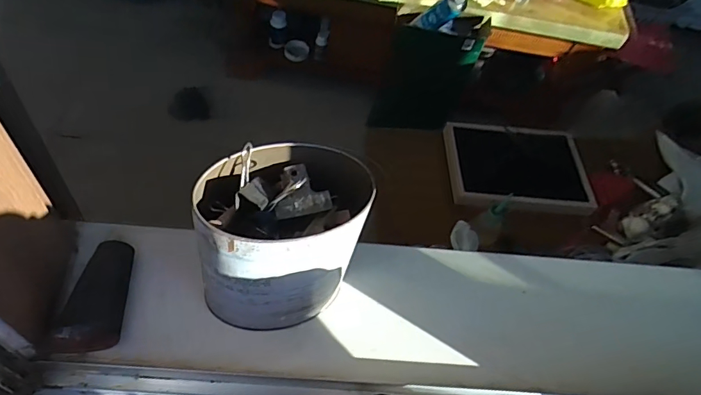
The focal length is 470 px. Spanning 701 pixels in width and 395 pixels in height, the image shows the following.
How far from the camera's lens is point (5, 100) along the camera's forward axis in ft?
2.721

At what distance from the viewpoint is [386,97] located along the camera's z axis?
65.01 inches

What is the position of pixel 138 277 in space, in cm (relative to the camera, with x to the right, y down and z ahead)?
(-18.6, 7.0, 38.2)

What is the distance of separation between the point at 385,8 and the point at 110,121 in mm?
1058

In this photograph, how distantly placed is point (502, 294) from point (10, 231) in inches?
15.99

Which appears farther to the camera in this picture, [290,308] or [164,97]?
[164,97]

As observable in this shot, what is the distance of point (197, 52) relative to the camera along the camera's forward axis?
71.31 inches

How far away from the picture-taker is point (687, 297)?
477 millimetres

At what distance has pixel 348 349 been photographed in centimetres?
38.6

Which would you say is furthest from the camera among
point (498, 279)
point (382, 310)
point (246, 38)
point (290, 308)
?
point (246, 38)

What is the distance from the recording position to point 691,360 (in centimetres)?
45.7

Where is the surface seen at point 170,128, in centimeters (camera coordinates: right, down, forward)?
(-67.8, -25.8, 169.1)

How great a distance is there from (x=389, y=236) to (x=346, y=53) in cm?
99.1

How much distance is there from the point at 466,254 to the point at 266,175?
0.225 metres

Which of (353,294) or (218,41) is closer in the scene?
(353,294)

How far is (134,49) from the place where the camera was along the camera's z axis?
1945 millimetres

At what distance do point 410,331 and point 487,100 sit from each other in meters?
1.588

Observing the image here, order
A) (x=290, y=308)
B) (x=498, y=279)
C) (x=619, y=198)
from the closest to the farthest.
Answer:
(x=290, y=308) → (x=498, y=279) → (x=619, y=198)

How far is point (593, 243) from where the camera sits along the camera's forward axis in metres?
0.814

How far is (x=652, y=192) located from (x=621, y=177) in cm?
5.4

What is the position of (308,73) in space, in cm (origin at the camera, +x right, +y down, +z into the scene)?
(-16.8, -45.5, 176.5)

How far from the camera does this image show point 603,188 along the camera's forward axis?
0.856 m

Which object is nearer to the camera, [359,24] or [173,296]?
[173,296]
